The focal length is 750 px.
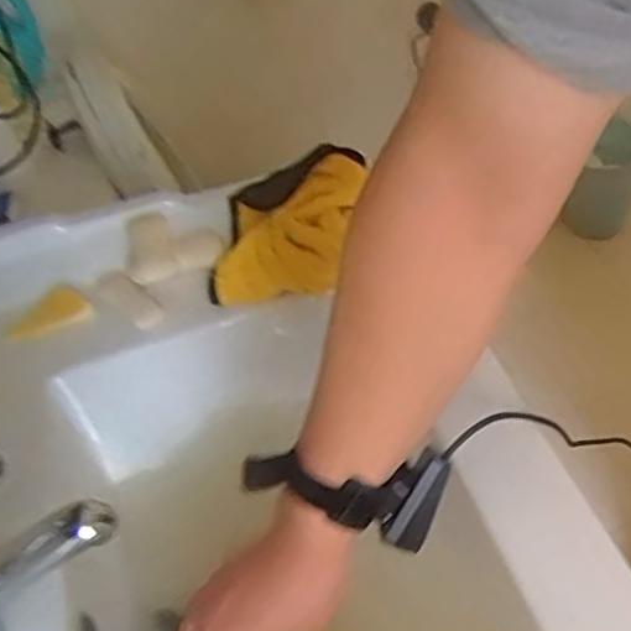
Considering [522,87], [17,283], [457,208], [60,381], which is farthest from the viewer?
[17,283]

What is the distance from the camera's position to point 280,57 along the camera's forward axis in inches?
58.70

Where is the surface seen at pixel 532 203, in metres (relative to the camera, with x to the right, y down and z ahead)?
(0.105, -0.053, 0.358)

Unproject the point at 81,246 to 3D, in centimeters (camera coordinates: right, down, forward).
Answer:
(-21.5, -5.9, 78.5)

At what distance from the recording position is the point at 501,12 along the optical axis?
0.276m

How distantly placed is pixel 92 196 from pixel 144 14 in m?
0.306

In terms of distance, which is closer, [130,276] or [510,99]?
[510,99]

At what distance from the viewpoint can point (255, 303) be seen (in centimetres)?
70.2

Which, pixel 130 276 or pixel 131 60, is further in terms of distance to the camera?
pixel 131 60

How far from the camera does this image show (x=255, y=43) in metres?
1.445

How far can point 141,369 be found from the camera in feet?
2.311

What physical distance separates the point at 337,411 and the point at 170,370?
317mm

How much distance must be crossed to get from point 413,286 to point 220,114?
1145 mm

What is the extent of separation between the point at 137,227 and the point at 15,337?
14.7cm

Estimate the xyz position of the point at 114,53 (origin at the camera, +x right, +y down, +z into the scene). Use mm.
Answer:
(-285, -380, 1266)

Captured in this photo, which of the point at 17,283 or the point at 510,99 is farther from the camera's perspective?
the point at 17,283

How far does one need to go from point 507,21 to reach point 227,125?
1246 mm

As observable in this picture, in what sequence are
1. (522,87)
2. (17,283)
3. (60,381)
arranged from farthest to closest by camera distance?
(17,283) → (60,381) → (522,87)

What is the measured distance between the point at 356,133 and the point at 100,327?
42.20 inches

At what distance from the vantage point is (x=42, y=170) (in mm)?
1091

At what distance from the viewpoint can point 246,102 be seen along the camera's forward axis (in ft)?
4.867

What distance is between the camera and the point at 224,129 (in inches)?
58.42

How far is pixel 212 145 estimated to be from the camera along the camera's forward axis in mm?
1495
